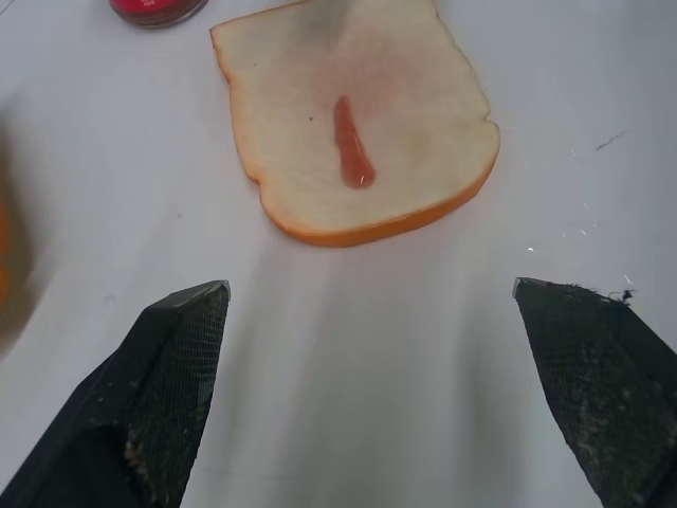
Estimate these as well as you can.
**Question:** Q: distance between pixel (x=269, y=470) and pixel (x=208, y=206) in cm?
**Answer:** 10.3 cm

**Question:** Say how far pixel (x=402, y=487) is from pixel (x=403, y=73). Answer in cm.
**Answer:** 15.5 cm

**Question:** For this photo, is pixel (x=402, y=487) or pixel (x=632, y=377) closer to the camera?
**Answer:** Pixel (x=632, y=377)

